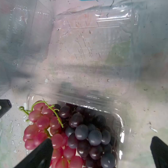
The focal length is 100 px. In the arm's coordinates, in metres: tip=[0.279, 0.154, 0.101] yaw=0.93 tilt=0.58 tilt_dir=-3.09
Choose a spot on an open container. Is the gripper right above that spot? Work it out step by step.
Open container: at (120, 126)
Where the gripper would land: (118, 112)
Gap right in the picture ~ 0.003 m
Gap up in the picture ~ -0.021 m
Picture right, in the arm's axes = (cos(yaw), sin(yaw)) = (cos(0.93), sin(0.93)) = (0.598, 0.802)
Picture up, in the arm's axes = (-sin(yaw), cos(yaw)) = (-0.802, 0.598)
Move = gap right * picture right + gap up * picture up = 0.003 * (0.598, 0.802) + (-0.021) * (-0.802, 0.598) = (0.019, -0.010) m
Goal = tip + move = (0.279, 0.154) + (0.019, -0.010) = (0.298, 0.144) m
Distance to move = sqrt(0.019**2 + (-0.010)**2) = 0.021 m
Lined up (within 0.02 m)? 0.021 >= 0.02, so no
